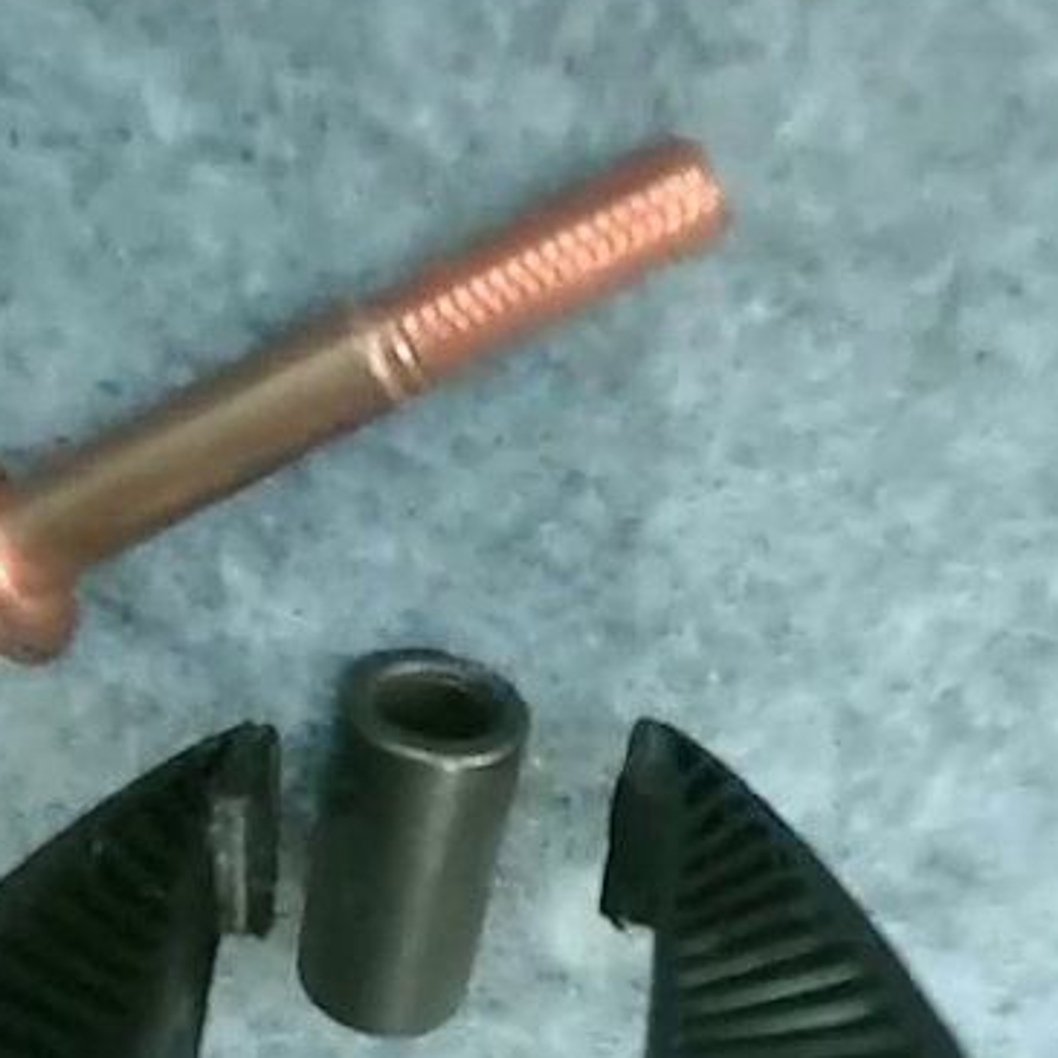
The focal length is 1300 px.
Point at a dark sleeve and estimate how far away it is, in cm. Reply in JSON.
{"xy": [415, 839], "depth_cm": 11.2}
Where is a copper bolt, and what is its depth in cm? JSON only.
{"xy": [268, 413], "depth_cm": 10.5}
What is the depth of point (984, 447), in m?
0.11
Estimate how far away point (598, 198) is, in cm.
10.1
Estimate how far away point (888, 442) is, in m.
0.11
